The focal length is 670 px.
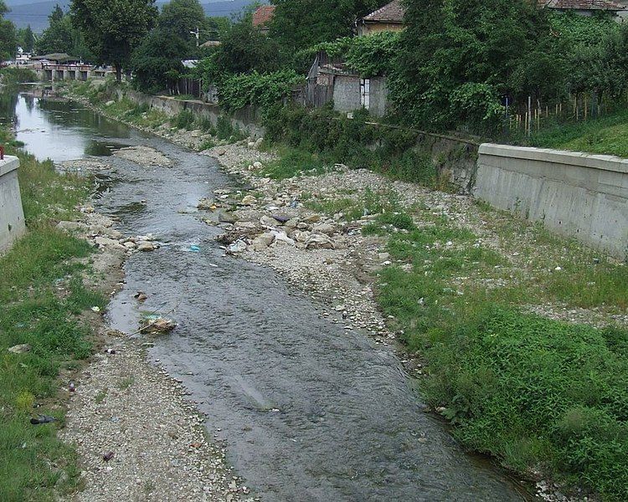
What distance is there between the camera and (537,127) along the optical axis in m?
19.0

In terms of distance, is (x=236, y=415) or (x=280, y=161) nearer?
(x=236, y=415)

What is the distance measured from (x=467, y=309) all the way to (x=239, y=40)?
3047cm

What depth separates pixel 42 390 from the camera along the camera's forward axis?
386 inches

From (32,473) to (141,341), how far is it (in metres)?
4.53

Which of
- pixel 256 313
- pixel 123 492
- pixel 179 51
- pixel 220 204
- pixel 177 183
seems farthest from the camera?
pixel 179 51

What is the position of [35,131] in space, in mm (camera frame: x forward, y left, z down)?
(43031, 17855, -7652)

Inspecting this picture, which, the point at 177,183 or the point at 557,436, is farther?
the point at 177,183

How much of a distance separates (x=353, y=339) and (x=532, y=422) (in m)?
4.10

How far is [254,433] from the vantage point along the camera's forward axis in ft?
30.3

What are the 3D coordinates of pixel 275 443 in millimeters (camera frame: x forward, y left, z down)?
(8992, 522, 2587)

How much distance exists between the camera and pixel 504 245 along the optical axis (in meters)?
15.3

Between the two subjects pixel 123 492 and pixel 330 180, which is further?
pixel 330 180

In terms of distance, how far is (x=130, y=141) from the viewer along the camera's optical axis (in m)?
39.5

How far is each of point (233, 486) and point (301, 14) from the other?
36.2 metres

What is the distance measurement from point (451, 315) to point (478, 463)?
12.1 ft

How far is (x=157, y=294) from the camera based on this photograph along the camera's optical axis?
14430 mm

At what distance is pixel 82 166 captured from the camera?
29.9 meters

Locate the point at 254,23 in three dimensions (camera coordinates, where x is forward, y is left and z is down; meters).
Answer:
(65.56, 5.77, -22.29)

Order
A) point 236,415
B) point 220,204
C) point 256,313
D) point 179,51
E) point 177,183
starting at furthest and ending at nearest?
point 179,51
point 177,183
point 220,204
point 256,313
point 236,415

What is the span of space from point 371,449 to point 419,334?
132 inches

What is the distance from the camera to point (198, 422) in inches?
374

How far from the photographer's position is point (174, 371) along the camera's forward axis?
11.1 metres
